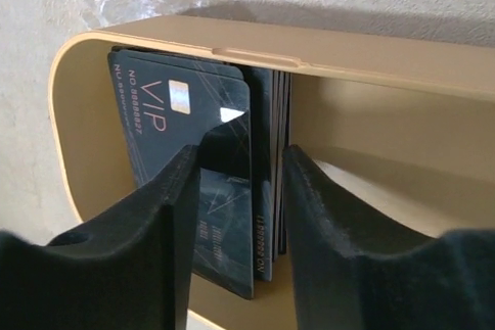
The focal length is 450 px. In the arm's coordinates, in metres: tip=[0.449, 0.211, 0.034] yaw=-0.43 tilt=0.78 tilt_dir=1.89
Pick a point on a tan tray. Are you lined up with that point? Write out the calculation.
Tan tray: pixel (475, 136)
Spot straight below the gripper: (241, 152)
Offset right in the image ≈ 0.067 m
Offset up in the image ≈ 0.015 m
Image right, in the arm's axes = (cos(yaw), sin(yaw)) = (cos(-0.43), sin(-0.43)) = (0.909, -0.417)
Image up, in the arm's axes = (-sin(yaw), cos(yaw)) = (0.417, 0.909)
Move = offset right * image right + offset up * image up = 0.067 * (0.909, -0.417) + 0.015 * (0.417, 0.909) = (0.067, -0.014) m
Target = tip + move = (0.449, 0.211) + (0.067, -0.014) = (0.516, 0.197) m
Distance to move = sqrt(0.067^2 + (-0.014)^2) = 0.068 m
Lined up (within 0.02 m)? 0.068 >= 0.02, so no
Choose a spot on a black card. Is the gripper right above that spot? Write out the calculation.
Black card: pixel (182, 105)
Spot straight below the gripper: (241, 152)
Offset right in the image ≈ -0.013 m
Offset up in the image ≈ 0.018 m
Image right, in the arm's axes = (cos(yaw), sin(yaw)) = (cos(-0.43), sin(-0.43)) = (0.909, -0.417)
Image up, in the arm's axes = (-sin(yaw), cos(yaw)) = (0.417, 0.909)
Move = offset right * image right + offset up * image up = -0.013 * (0.909, -0.417) + 0.018 * (0.417, 0.909) = (-0.004, 0.022) m
Target = tip + move = (0.449, 0.211) + (-0.004, 0.022) = (0.445, 0.233) m
Distance to move = sqrt((-0.004)^2 + 0.022^2) = 0.022 m
Lined up (within 0.02 m)? 0.022 >= 0.02, so no
